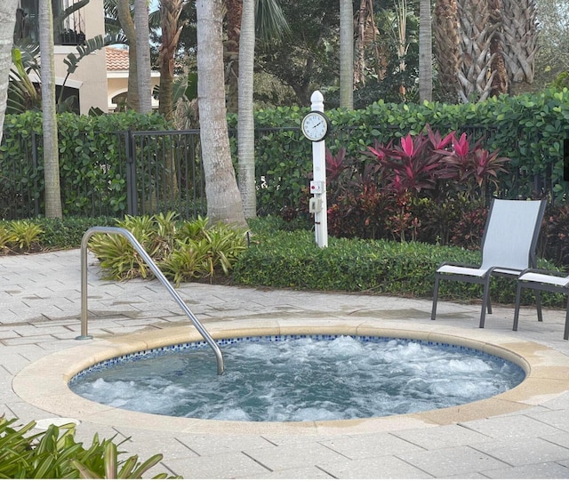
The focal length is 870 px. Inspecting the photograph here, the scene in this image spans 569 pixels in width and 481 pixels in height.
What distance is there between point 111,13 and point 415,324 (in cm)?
3486

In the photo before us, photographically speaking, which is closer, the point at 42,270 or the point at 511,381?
the point at 511,381

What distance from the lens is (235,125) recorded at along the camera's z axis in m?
16.1

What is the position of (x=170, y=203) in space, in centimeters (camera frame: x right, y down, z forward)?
(-224, -73, 1712)

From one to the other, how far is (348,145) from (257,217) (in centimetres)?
198

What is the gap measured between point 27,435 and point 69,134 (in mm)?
12291

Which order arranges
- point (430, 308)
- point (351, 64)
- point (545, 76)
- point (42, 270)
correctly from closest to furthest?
point (430, 308), point (42, 270), point (351, 64), point (545, 76)

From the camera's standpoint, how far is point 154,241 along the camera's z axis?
39.1 feet

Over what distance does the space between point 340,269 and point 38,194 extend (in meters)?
8.41

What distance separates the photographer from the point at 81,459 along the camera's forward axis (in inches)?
144

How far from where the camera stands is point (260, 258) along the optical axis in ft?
35.6

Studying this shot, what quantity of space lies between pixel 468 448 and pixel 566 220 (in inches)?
254

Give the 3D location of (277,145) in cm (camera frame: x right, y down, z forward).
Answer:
(-12, -164, 1508)

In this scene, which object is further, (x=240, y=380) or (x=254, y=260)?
(x=254, y=260)

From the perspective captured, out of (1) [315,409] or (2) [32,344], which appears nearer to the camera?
(1) [315,409]

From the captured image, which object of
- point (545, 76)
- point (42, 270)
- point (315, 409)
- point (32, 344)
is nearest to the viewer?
point (315, 409)

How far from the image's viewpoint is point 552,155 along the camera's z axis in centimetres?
1091

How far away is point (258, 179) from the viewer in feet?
50.6

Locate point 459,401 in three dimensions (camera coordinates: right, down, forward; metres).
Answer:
(1.31, 1.21, 6.55)

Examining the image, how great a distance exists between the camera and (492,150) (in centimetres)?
1210

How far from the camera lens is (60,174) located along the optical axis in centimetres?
1677

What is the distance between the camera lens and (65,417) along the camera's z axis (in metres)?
5.41

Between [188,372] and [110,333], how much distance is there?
3.89ft
